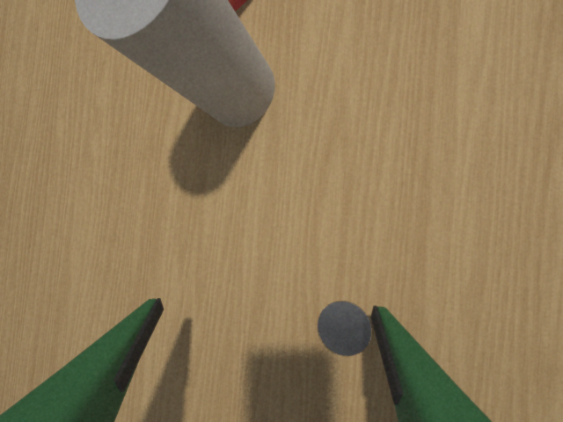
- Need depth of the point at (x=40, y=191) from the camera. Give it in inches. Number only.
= 7.9
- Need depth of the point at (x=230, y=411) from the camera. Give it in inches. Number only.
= 5.8
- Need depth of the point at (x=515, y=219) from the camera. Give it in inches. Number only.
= 4.5
